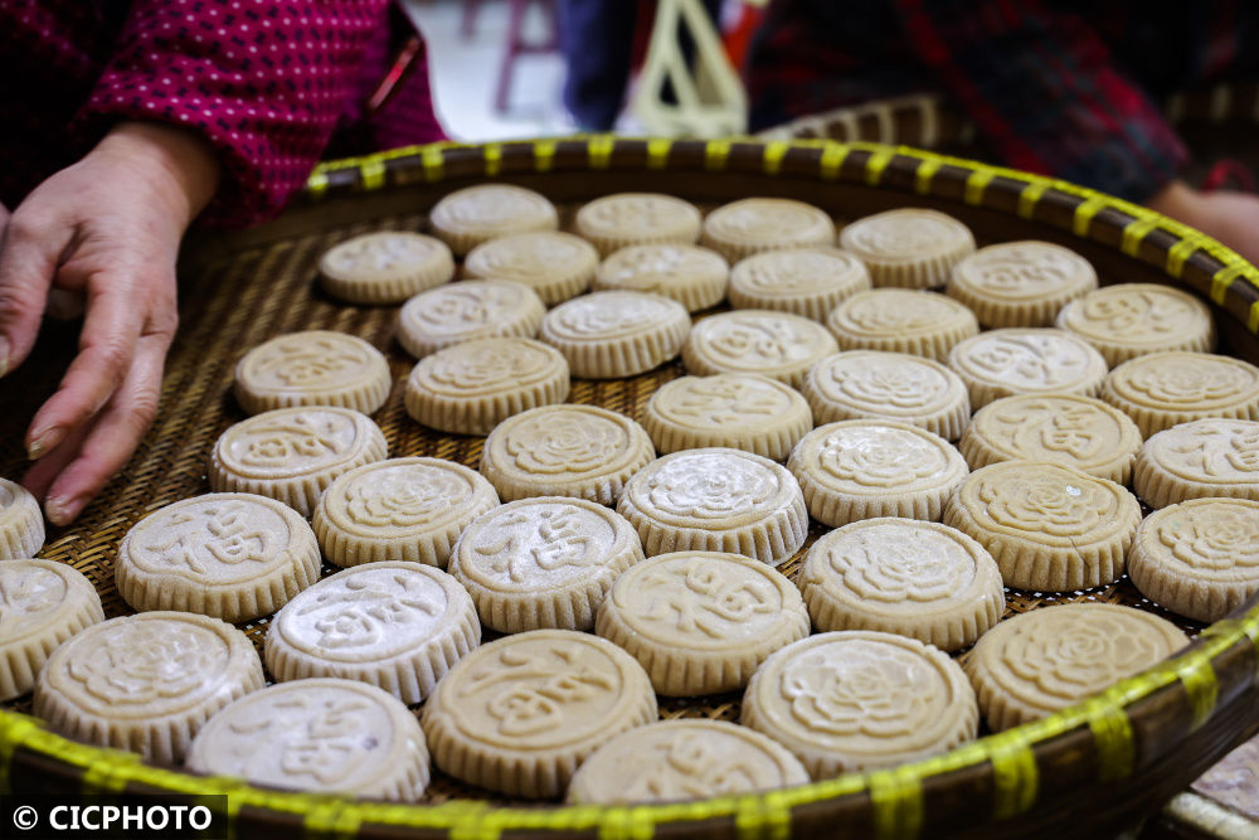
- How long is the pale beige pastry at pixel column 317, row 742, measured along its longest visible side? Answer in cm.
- Around 6.4 centimetres long.
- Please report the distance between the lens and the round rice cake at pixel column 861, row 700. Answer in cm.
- 51.3 centimetres from the camera.
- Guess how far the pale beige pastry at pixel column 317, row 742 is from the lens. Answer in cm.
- Maybe 50.5 centimetres.
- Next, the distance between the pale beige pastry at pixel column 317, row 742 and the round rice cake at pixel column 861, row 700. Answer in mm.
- I'd say 152 millimetres.
